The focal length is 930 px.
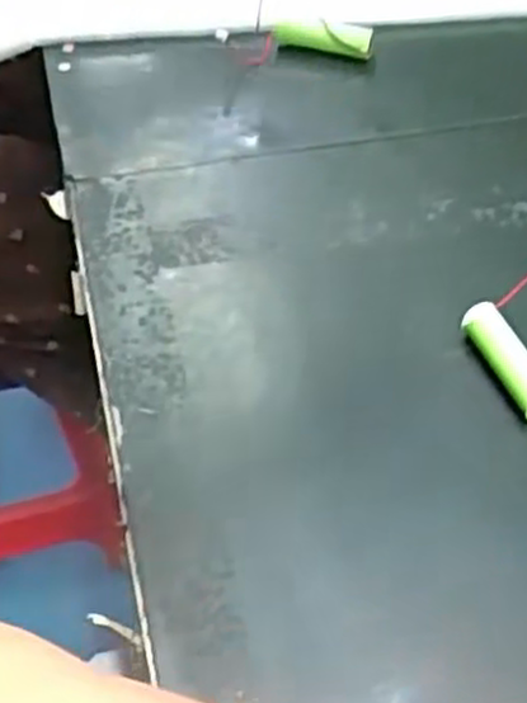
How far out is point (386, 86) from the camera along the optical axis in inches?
19.15

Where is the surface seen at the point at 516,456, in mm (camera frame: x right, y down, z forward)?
(91, 37, 326)

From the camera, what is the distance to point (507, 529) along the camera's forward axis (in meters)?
0.305

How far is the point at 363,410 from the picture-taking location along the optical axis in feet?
1.111

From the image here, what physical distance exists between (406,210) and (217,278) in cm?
9.3

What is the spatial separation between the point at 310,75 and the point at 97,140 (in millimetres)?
121

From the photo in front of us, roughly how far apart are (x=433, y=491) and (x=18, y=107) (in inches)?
24.53

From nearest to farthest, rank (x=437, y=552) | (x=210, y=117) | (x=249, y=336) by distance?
(x=437, y=552) < (x=249, y=336) < (x=210, y=117)

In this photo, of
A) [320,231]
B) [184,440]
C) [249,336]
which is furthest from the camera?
[320,231]

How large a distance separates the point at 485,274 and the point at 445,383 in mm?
64

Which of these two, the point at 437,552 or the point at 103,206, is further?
the point at 103,206

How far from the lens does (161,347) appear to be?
0.362 m

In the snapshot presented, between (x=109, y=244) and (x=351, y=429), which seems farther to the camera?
(x=109, y=244)

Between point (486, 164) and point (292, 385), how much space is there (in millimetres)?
161

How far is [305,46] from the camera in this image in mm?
507

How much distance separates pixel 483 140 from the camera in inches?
17.83

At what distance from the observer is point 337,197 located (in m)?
0.423

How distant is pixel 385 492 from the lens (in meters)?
0.314

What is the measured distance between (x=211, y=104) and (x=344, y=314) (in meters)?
0.155

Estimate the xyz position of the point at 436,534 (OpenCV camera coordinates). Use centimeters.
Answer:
(5.8, 6.1, 30.3)

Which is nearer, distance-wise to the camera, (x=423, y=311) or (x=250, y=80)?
(x=423, y=311)

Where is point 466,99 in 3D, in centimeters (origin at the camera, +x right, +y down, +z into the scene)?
(10.2, -12.6, 47.4)

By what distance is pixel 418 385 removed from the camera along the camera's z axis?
345mm
